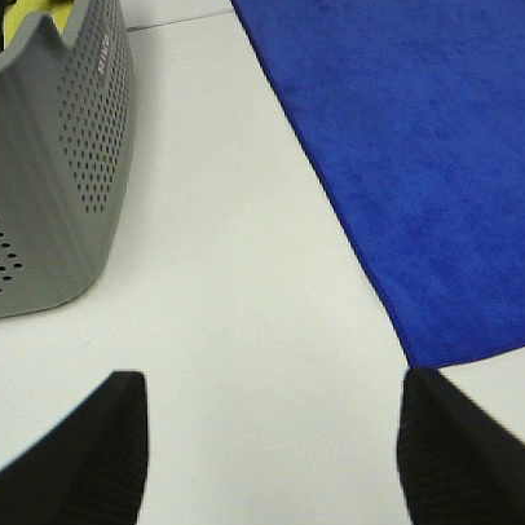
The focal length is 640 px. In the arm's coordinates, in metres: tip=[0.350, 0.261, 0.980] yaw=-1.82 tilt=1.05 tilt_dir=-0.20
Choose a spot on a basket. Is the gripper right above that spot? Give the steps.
Basket: pixel (8, 155)
Where the gripper would land: below the image
Error right in the image ≈ -0.145 m
Error up in the image ≈ 0.199 m
Image right, in the arm's axes = (cos(yaw), sin(yaw)) = (cos(-1.82), sin(-1.82)) = (-0.247, -0.969)
Image up, in the arm's axes = (-sin(yaw), cos(yaw)) = (0.969, -0.247)
Move = error right × image right + error up × image up = -0.145 × (-0.247, -0.969) + 0.199 × (0.969, -0.247) = (0.229, 0.091) m
Goal = tip + move = (0.350, 0.261) + (0.229, 0.091) = (0.579, 0.352) m
Distance to move = √(0.229² + 0.091²) = 0.246 m
Lined up (within 0.02 m)? 0.246 ≥ 0.02, so no
